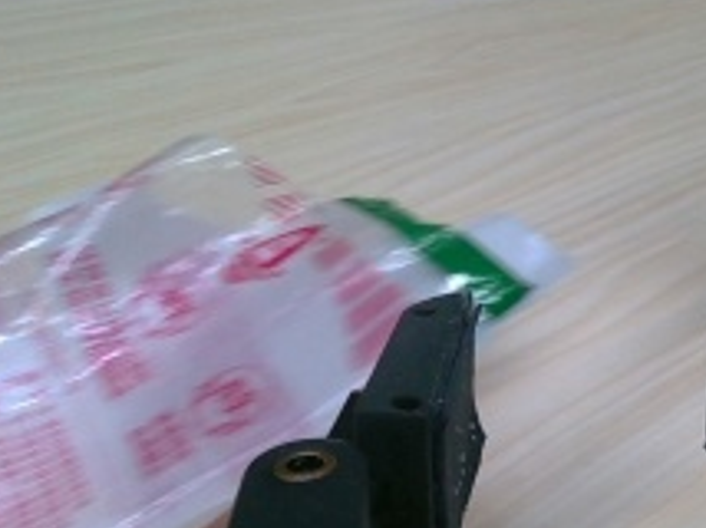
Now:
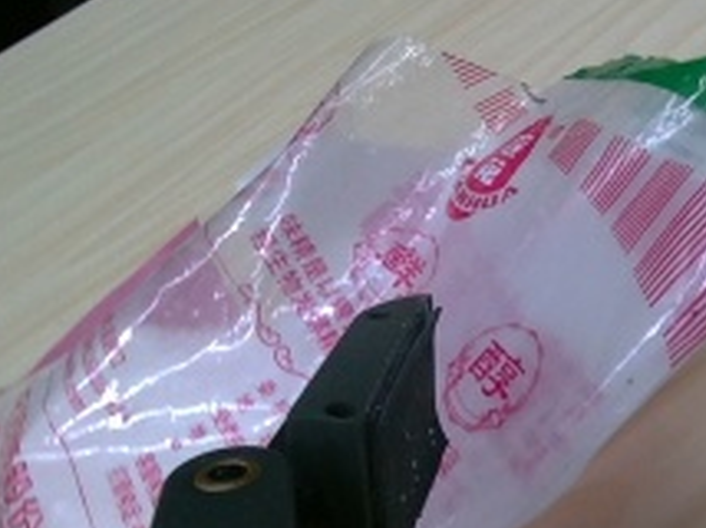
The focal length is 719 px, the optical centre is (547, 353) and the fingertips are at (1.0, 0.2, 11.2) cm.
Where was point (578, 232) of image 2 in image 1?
[322, 314]
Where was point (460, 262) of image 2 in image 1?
[225, 314]
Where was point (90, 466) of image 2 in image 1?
out of view
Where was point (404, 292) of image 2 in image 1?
[172, 326]
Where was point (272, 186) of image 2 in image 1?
[76, 219]
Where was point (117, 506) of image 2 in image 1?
out of view
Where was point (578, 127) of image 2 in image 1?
[342, 241]
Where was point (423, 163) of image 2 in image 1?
[211, 232]
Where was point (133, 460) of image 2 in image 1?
out of view
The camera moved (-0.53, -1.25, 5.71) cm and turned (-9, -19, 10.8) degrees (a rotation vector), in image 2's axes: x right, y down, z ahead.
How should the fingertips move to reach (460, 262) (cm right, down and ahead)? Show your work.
In image 1: (225, 314)
Lens distortion: small
Without the rotation = (225, 314) rotated by (9, 19, -10.8) degrees = (467, 243)
Shift in y = 243 - 262 = -19 px
Pixels from centre = 243 - 353 = -110 px
Depth = (focal length · move down - pixels from centre · move ahead) / shift = (719 · (-1.25) - (-110) · 5.71) / (-19) = (-898.75 - (-628.1)) / (-19) = -270.65 / (-19) = 14.2 cm
Right of the camera = (x - centre x) · depth / focal length = (460 - 547) · 14.2 / 719 = -1.7 cm
Down from the camera = (y - centre y) · depth / focal length = (262 - 353) · 14.2 / 719 = -1.8 cm
Offset = (right, down, depth) - fingertips = (-1.7, -1.8, 14.2) - (1.0, 0.2, 11.2) = (-2.7, -2.0, 3.0) cm
Would closing now pinch that exact spot? no
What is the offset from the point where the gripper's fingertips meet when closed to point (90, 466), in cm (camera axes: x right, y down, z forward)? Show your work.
In image 1: out of view, so can't triangulate
Estimated depth ≈ 13.3 cm
Right of the camera = (x - centre x) · depth / focal length = (90 - 547) · 13.3 / 719 = -8.5 cm
Down from the camera = (y - centre y) · depth / focal length = (466 - 353) · 13.3 / 719 = 2.1 cm
Offset = (right, down, depth) - fingertips = (-8.5, 2.1, 13.3) - (1.0, 0.2, 11.2) = (-9.5, 1.9, 2.1) cm
Would closing now pinch that exact spot? no
